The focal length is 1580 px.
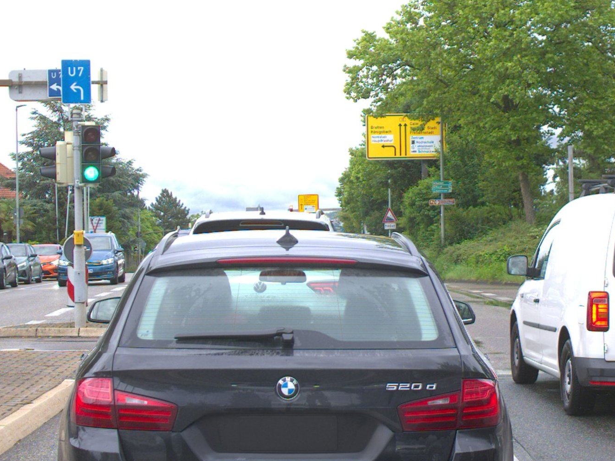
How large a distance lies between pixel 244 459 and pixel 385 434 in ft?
1.70

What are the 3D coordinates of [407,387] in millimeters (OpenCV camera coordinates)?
(355, 555, 5598)

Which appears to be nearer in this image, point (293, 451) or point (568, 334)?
point (293, 451)

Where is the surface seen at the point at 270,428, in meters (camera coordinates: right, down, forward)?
(-0.13, 0.70, 5.62)

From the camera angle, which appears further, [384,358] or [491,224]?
[491,224]

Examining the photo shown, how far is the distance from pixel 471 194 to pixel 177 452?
60179mm

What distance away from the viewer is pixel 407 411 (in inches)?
221

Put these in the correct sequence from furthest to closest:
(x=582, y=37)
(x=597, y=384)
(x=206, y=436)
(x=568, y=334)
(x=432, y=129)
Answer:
1. (x=432, y=129)
2. (x=582, y=37)
3. (x=568, y=334)
4. (x=597, y=384)
5. (x=206, y=436)

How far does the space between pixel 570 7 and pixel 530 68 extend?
242 cm

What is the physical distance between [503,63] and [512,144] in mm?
3292

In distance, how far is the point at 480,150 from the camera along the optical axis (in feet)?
214

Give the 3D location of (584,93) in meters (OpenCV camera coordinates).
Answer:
(9.39, -4.62, 53.62)

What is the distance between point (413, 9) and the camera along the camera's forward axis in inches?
2185

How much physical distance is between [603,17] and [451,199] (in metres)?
11.1

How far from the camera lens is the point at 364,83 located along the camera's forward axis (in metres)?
58.9

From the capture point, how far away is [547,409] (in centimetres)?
1313

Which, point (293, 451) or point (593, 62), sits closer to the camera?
point (293, 451)

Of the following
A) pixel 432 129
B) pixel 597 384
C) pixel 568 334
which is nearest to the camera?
pixel 597 384

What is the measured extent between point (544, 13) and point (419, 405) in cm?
4739

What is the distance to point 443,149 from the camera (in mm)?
70317

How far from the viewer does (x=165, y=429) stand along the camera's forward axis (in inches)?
223

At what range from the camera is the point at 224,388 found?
564cm

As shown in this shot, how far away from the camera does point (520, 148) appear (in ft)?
182
